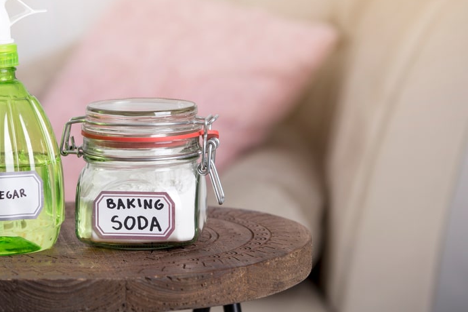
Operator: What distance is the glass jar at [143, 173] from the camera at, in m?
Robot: 1.000 m
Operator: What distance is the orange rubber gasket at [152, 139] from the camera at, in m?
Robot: 1.000 m
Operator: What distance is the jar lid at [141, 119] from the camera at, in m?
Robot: 1.005 m
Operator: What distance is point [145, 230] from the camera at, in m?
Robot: 0.995 m
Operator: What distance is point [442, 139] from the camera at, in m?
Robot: 1.400 m
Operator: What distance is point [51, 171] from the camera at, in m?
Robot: 1.010 m
